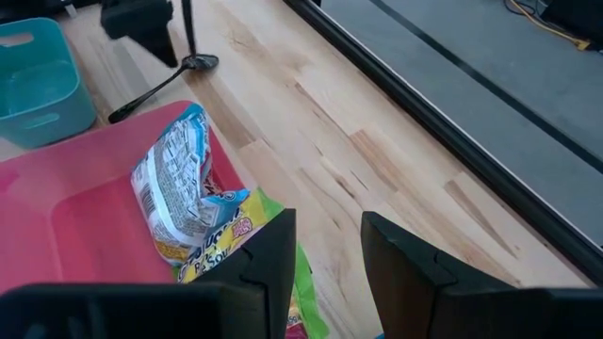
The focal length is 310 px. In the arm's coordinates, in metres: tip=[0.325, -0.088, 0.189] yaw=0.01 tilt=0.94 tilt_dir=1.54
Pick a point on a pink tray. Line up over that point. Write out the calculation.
Pink tray: at (76, 236)
Spot straight below the gripper: (308, 285)
Offset right in the picture ≈ -0.219 m
Offset up in the picture ≈ 0.065 m
Picture right, in the arm's axes = (cos(yaw), sin(yaw)) = (cos(0.01), sin(0.01)) = (1.000, 0.010)
Picture up, in the arm's axes = (-sin(yaw), cos(yaw)) = (-0.010, 1.000)
Move = offset right · picture right + offset up · picture up = -0.219 · (1.000, 0.010) + 0.065 · (-0.010, 1.000) = (-0.220, 0.063) m
Goal = tip + move = (0.325, -0.088) + (-0.220, 0.063) = (0.105, -0.025) m
Length of the move = √((-0.220)² + 0.063²) = 0.229 m
Already lined up (within 0.02 m)? 0.229 ≥ 0.02, so no
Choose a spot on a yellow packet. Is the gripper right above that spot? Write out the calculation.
Yellow packet: at (260, 208)
Spot straight below the gripper: (308, 285)
Offset right in the picture ≈ -0.033 m
Offset up in the picture ≈ 0.056 m
Picture right, in the arm's axes = (cos(yaw), sin(yaw)) = (cos(0.01), sin(0.01)) = (1.000, 0.010)
Picture up, in the arm's axes = (-sin(yaw), cos(yaw)) = (-0.010, 1.000)
Move = offset right · picture right + offset up · picture up = -0.033 · (1.000, 0.010) + 0.056 · (-0.010, 1.000) = (-0.034, 0.056) m
Goal = tip + move = (0.325, -0.088) + (-0.034, 0.056) = (0.291, -0.032) m
Length of the move = √((-0.034)² + 0.056²) = 0.066 m
Lined up (within 0.02 m)? 0.066 ≥ 0.02, so no
